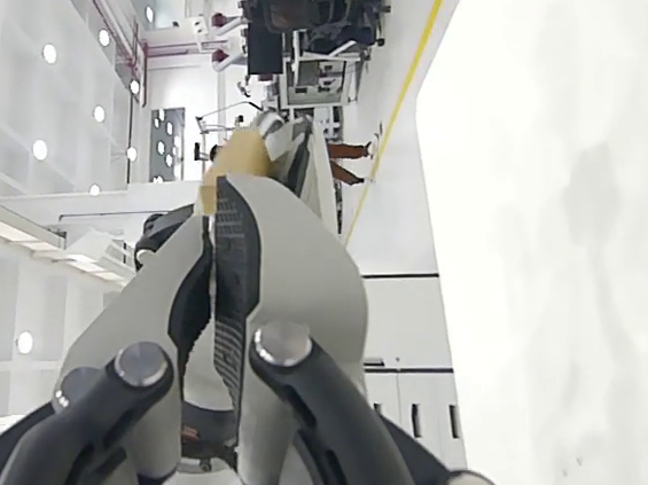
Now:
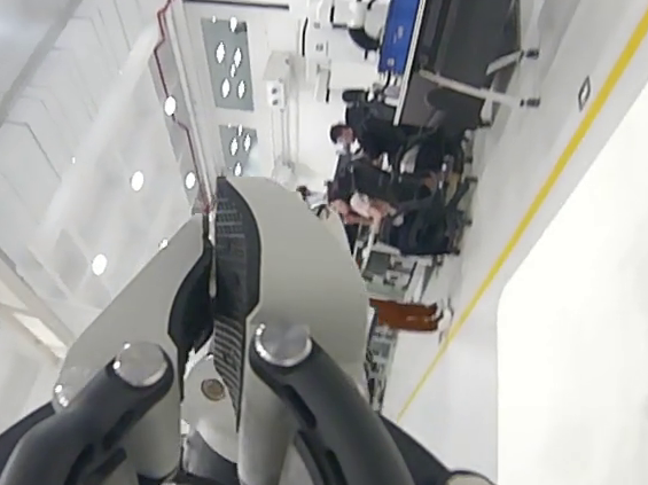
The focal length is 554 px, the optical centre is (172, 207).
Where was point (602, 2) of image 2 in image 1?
out of view
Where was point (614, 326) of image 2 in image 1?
[520, 125]
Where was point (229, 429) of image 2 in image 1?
hidden
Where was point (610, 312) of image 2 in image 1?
[515, 111]
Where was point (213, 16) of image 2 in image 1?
out of view
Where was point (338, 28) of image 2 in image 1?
out of view
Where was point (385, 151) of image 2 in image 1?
out of view
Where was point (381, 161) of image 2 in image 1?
out of view
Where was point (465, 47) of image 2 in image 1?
out of view
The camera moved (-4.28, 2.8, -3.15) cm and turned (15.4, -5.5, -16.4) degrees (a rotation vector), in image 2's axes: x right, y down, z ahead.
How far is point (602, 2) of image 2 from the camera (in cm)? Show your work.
Match in image 1: out of view, so can't triangulate
Depth ≈ 208.1 cm
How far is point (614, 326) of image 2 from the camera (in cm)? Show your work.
Match in image 1: (520, 125)
Lens distortion: too large to triangulate
Depth ≈ 35.2 cm
